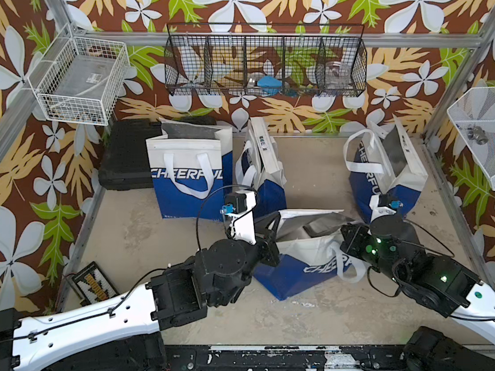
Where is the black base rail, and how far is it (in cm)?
(182, 364), 75.7 cm
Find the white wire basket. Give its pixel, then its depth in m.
(80, 87), 0.858 m
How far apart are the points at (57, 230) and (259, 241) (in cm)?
66.3
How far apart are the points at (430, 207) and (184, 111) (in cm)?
89.9
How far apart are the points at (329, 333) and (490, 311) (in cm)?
42.3
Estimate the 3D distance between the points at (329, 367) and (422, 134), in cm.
91.4
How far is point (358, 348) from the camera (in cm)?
78.6
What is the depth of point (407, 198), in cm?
87.5
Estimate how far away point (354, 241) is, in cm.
65.1
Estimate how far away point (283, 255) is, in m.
0.726
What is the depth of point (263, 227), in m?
0.583
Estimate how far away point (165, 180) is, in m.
0.875
